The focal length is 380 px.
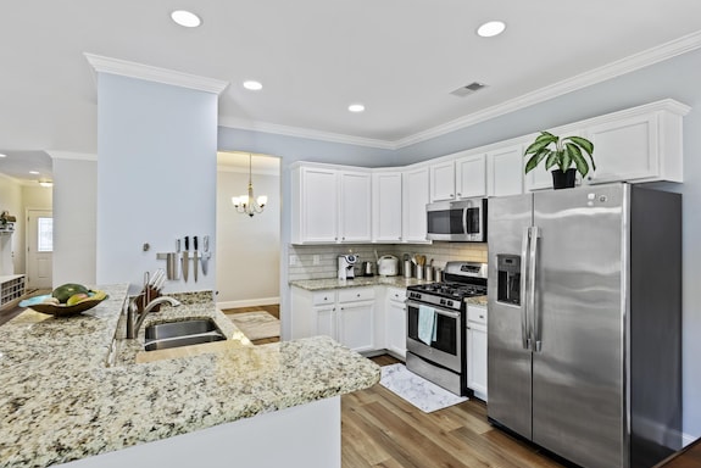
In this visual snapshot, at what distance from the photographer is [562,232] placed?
2.41 m

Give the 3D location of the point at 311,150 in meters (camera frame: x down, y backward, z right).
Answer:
(-1.01, -4.62, -0.48)

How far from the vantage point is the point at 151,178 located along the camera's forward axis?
9.58ft

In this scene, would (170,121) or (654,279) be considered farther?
(170,121)

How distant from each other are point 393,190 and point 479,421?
8.62 feet

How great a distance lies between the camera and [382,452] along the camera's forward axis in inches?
99.9

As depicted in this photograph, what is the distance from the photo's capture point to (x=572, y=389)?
92.7 inches

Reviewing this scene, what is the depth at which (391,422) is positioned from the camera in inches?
116

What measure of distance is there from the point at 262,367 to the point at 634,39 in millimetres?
3064

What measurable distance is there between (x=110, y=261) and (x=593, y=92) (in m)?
3.95

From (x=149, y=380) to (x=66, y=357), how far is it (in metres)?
0.41

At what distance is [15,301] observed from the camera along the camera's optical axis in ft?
25.9

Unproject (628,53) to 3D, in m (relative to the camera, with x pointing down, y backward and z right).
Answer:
(-1.26, -2.73, 1.94)

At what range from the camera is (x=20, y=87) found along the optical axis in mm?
3252

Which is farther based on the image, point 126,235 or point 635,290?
point 126,235

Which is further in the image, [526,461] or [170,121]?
[170,121]

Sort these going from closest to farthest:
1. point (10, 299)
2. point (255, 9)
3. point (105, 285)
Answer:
point (255, 9)
point (105, 285)
point (10, 299)

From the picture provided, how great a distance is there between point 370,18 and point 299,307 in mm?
2991

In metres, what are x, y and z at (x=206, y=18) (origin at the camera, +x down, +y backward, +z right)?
(-1.28, -2.26, -0.86)

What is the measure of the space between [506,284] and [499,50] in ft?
5.39

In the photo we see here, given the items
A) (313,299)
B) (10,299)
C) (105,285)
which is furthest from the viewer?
(10,299)

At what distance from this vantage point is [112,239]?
110 inches

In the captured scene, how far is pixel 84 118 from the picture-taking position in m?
4.14
